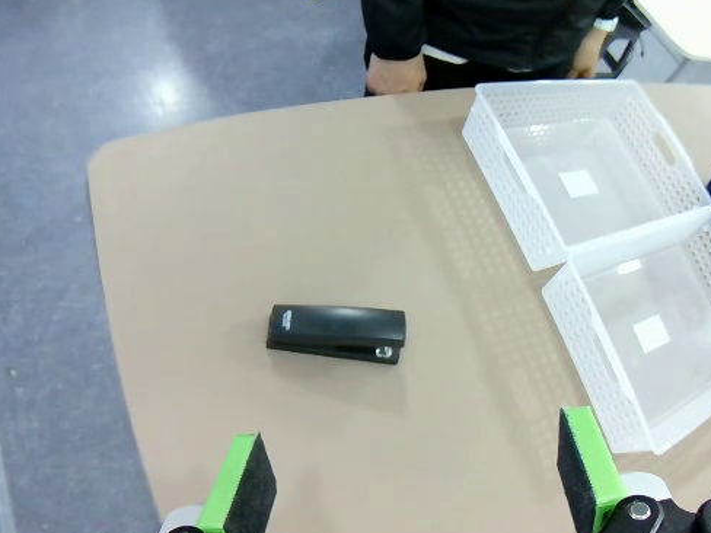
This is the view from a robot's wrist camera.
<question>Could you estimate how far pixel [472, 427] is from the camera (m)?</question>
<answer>0.465m.</answer>
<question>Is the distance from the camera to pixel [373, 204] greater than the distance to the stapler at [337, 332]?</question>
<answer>Yes.</answer>
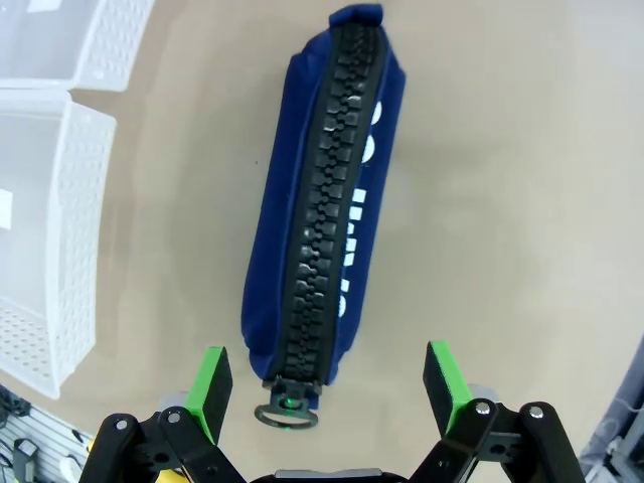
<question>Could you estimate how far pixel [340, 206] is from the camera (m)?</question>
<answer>0.152m.</answer>
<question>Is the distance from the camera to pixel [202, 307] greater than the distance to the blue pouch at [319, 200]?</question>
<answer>Yes.</answer>
